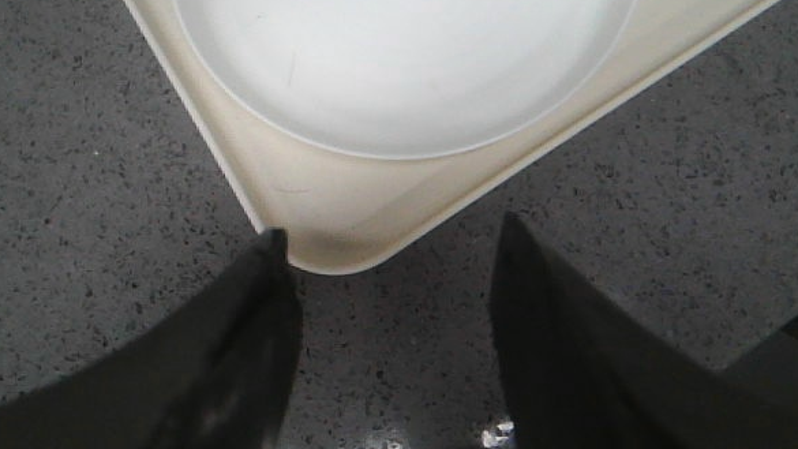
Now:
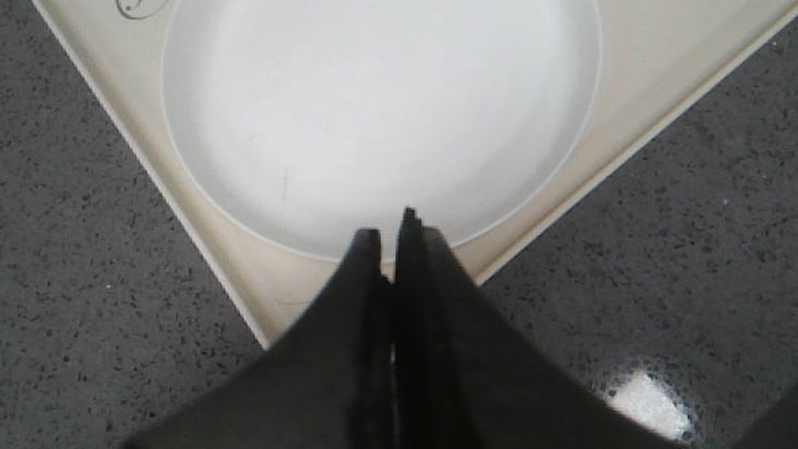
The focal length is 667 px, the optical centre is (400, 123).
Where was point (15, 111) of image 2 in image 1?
out of view
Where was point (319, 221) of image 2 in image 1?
[324, 112]
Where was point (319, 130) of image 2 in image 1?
[332, 17]
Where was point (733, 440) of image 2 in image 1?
[717, 369]
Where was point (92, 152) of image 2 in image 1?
[86, 11]
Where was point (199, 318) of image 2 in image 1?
[190, 195]
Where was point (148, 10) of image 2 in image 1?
out of view
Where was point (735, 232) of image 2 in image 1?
[750, 169]
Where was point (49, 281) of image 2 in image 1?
[33, 141]
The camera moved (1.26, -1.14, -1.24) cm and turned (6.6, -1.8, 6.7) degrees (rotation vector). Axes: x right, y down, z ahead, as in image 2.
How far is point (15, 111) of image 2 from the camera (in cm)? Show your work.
Same point in image 1: out of view, so can't triangulate
Depth by eye: about 31.5 cm
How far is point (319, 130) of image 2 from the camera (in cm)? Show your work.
Same point in image 1: (332, 17)
Lens distortion: small
Corrected for the turn = (332, 17) rotated by (-6.6, 1.8, -6.7) degrees = (346, 102)
Shift in y = 102 - 130 = -28 px
Pixels from centre = 102 - 123 = -21 px
Depth = (focal length * move down - pixels from centre * move ahead) / shift = (667 * (-1.14) - (-21) * (-1.24)) / (-28) = (-760.38 - 26.04) / (-28) = -786.42 / (-28) = 28.1 cm
